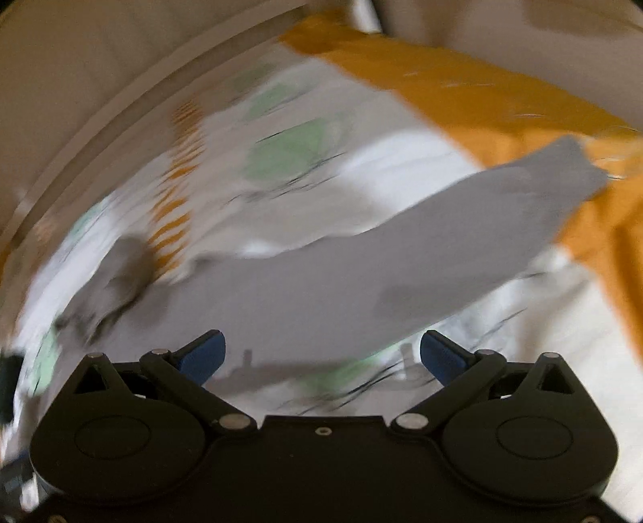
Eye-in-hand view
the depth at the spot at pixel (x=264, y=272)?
26.2 cm
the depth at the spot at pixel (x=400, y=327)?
17.8 cm
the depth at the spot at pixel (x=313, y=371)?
18.5 cm
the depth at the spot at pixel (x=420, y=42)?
43.4 cm
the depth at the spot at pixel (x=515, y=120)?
21.6 cm
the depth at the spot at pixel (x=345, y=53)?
49.7 cm
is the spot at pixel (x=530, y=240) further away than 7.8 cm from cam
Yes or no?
yes
